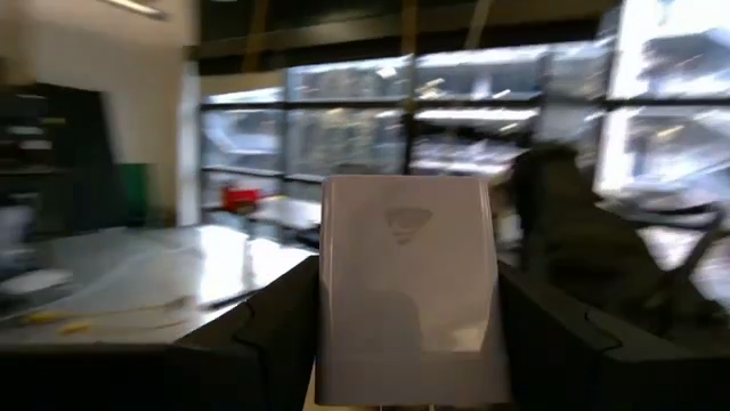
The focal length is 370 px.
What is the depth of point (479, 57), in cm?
308.8
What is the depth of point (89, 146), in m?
4.052
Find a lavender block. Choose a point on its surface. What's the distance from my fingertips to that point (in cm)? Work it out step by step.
Where the fingertips would meet: at (402, 273), depth ≈ 11.0 cm
Lavender block: at (407, 284), depth ≈ 8.7 cm
Forward = object depth - fingertip depth = 8.7 - 11.0 = -2.3 cm
Right of the fingertips ≈ -0.1 cm
Down from the fingertips ≈ -0.1 cm
Straight-line distance = √(forward² + right² + down²) = √((-2.3)² + (-0.1)² + (-0.1)²) = 2.3 cm
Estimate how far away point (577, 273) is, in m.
0.234
